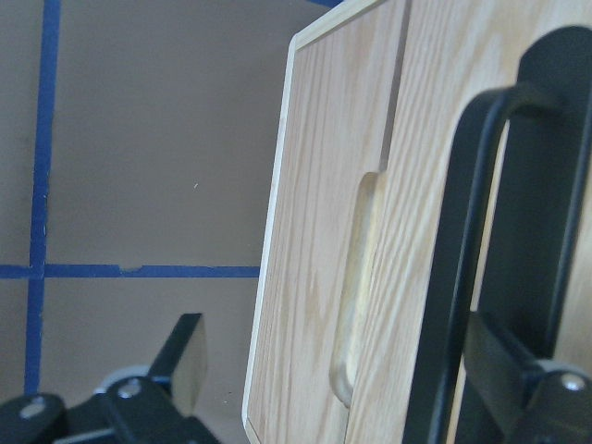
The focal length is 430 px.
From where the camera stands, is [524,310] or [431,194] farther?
[431,194]

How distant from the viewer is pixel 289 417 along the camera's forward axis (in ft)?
0.973

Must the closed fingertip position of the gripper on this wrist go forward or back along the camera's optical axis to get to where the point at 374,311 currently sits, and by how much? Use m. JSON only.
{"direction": "forward", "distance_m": 0.053}

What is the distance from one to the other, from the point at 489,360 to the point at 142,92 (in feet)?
0.957

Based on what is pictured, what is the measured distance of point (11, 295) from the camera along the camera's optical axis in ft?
1.000

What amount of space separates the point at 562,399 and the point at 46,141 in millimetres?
326

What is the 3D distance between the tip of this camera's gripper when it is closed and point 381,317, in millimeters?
54

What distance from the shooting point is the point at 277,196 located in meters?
0.352

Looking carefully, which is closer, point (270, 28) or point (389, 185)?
point (389, 185)

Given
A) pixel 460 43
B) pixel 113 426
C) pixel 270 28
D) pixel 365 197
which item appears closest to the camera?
pixel 113 426

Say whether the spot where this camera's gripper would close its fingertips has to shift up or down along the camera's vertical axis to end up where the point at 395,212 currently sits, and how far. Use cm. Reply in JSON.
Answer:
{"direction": "up", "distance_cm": 4.3}

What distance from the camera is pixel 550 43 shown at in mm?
135

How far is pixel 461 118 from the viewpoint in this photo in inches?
5.04

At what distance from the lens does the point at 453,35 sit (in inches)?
7.04

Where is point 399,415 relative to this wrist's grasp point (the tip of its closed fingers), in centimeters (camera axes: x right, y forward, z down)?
(3.0, 2.8, 4.6)

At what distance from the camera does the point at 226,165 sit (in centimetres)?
34.9

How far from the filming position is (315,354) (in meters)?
0.269

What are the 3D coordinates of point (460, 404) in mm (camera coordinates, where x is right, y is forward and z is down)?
(53, 147, 63)

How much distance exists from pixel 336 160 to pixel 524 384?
18.2cm

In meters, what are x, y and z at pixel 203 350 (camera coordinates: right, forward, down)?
(-0.033, 0.143, 0.043)

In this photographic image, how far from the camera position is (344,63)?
271 mm

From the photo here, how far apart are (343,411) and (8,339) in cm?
24.5

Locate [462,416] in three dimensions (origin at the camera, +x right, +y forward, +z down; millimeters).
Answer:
(54, 146, 66)

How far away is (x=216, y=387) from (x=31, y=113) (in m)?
0.257

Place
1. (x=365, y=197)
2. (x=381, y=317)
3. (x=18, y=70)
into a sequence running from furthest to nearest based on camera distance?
(x=18, y=70) → (x=365, y=197) → (x=381, y=317)

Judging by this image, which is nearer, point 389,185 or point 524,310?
point 524,310

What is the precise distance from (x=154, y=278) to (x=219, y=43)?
190 mm
